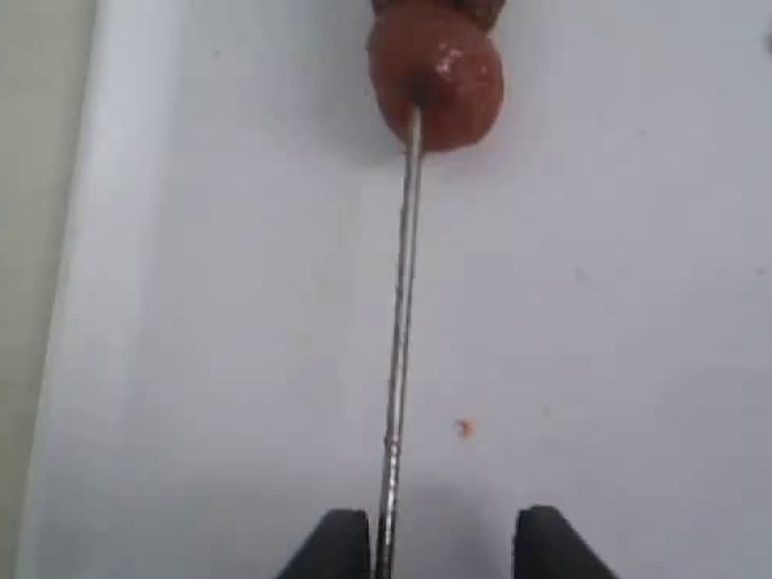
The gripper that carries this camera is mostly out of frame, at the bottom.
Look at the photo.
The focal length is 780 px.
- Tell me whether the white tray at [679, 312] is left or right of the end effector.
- right
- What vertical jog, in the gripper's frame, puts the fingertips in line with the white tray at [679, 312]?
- up 3.4 cm
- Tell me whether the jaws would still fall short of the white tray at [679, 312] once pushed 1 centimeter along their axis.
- yes
